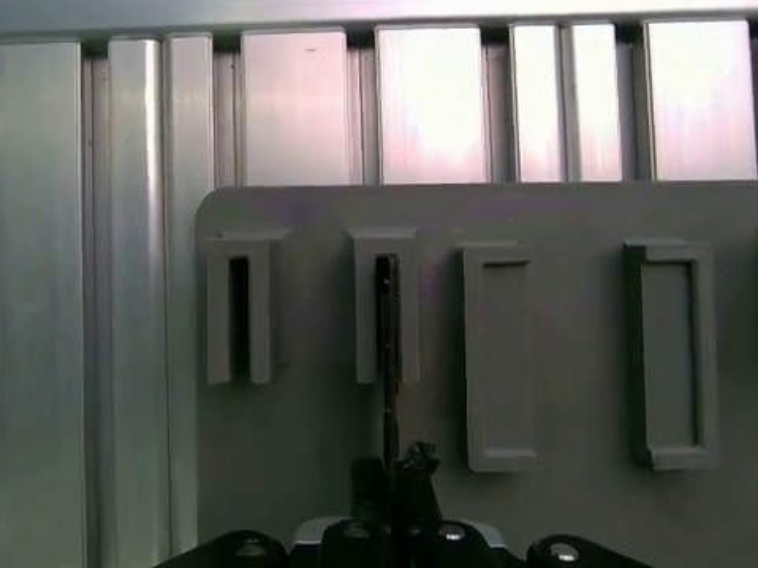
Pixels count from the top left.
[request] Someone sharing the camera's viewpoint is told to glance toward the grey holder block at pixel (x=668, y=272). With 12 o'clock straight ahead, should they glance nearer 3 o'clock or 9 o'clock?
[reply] 3 o'clock
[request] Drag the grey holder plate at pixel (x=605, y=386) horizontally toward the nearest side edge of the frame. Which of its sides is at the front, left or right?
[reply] right
